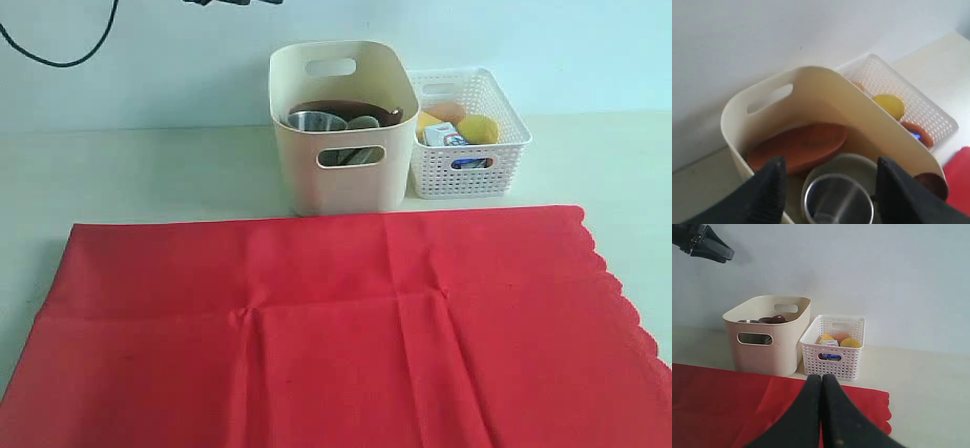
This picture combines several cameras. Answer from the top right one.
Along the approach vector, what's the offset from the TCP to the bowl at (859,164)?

19.2 centimetres

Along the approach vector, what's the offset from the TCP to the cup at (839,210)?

16.0 centimetres

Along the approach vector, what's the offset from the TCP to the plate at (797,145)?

21.7 centimetres

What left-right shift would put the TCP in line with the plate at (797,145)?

left: 5.1 centimetres

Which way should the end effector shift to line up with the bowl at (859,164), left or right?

right

